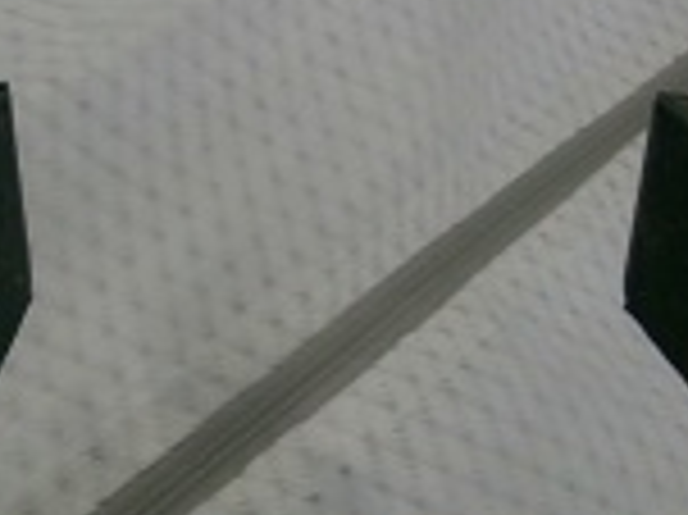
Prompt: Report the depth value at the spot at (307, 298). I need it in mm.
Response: 187 mm.

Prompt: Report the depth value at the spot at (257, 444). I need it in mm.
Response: 173 mm.

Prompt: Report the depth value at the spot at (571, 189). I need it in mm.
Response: 218 mm.

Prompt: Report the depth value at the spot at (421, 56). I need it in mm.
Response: 217 mm.

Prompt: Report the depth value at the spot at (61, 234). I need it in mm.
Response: 174 mm.

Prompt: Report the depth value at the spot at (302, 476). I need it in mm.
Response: 174 mm.

